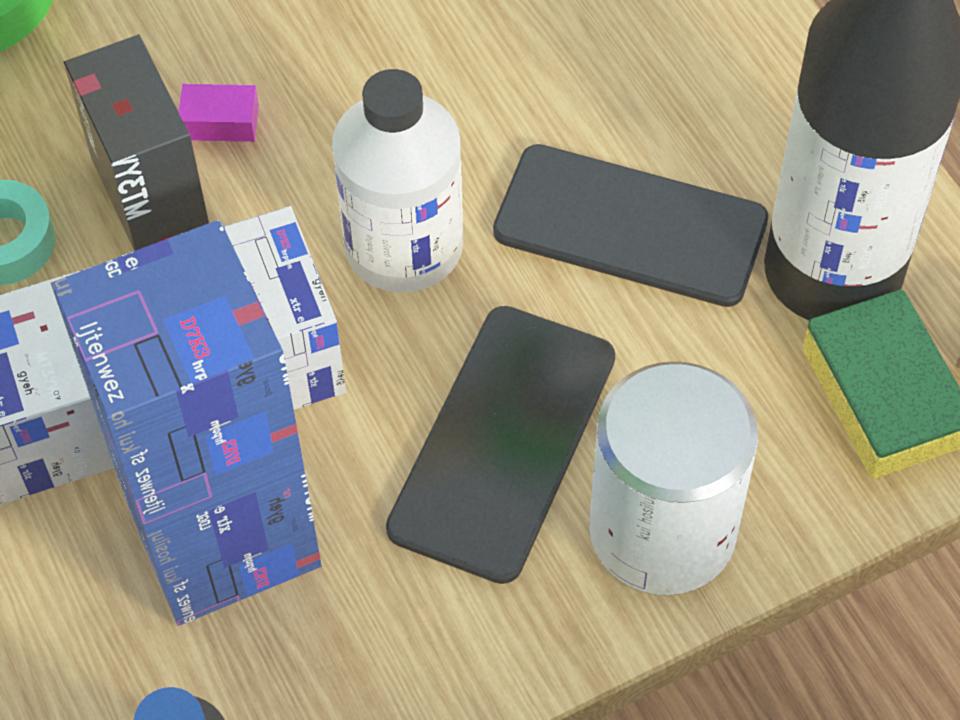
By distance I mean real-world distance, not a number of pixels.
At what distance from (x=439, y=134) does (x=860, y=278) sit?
0.751ft

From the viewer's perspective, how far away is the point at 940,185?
1.152m

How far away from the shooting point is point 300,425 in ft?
3.536

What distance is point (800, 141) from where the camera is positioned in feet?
3.295

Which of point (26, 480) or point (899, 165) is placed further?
point (26, 480)

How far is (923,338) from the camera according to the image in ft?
3.500

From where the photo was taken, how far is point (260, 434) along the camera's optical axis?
90.3cm

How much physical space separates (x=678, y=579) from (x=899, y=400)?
151 millimetres

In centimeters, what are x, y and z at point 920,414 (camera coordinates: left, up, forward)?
(-22.2, -2.8, 104.4)

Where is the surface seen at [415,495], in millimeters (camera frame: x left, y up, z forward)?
(33, -69, 1047)

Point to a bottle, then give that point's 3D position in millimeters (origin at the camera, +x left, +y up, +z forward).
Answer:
[399,185], at (40, 88, 1039)

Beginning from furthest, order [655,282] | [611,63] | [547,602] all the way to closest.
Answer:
[611,63]
[655,282]
[547,602]

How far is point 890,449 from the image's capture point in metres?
1.034

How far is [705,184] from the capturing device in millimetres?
1154

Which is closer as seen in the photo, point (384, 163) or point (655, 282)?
point (384, 163)

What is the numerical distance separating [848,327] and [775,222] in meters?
0.067

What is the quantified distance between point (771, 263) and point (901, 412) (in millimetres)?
114

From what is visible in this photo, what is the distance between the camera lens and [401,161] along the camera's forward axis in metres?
1.034
